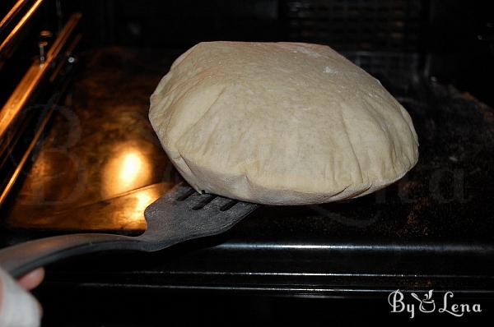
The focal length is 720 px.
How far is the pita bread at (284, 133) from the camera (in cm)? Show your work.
Opposite edges: (148, 119), (412, 121)
True span ≈ 16.1 cm
Span in the image = √((412 - 148)² + (121 - 119)²) = 264 px
Depth = focal length · true span / span in the image = 720 · 16.1 / 264 = 43.9 cm
